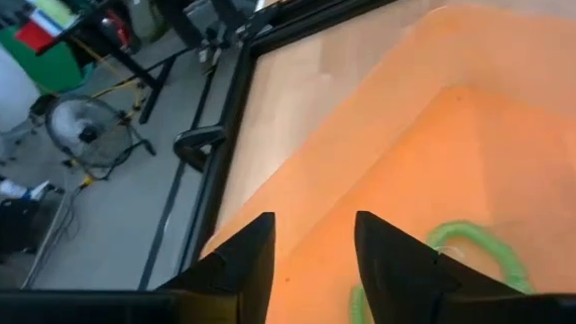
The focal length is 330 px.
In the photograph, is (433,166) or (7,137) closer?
(433,166)

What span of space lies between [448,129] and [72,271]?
7.719 feet

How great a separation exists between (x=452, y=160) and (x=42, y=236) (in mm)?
2875

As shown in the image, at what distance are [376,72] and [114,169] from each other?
2513 mm

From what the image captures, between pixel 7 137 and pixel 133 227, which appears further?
pixel 7 137

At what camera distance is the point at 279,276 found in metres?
0.256

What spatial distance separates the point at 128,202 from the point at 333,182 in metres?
2.070

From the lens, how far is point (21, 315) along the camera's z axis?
3.5 cm

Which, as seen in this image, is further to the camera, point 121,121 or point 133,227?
point 121,121

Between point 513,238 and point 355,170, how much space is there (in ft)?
0.379

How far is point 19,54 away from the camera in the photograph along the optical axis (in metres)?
3.375

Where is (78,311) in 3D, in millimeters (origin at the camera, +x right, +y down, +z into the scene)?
(-23, 16, 34)

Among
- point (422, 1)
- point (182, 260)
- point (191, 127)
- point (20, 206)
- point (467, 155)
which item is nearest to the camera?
point (467, 155)

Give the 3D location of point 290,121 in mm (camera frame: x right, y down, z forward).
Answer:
(2, -43, 354)

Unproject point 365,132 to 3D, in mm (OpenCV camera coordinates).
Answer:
(61, -23, 257)

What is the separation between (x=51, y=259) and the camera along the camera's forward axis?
7.089 feet

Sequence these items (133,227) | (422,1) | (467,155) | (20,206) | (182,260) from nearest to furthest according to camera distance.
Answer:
(467,155) < (182,260) < (422,1) < (133,227) < (20,206)

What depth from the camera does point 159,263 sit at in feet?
5.208

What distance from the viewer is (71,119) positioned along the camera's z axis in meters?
2.085

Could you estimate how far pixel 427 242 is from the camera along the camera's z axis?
8.20 inches

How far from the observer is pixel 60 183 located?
2.705 meters

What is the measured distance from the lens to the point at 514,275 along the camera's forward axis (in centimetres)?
17.6

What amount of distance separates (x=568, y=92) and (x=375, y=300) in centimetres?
20.6
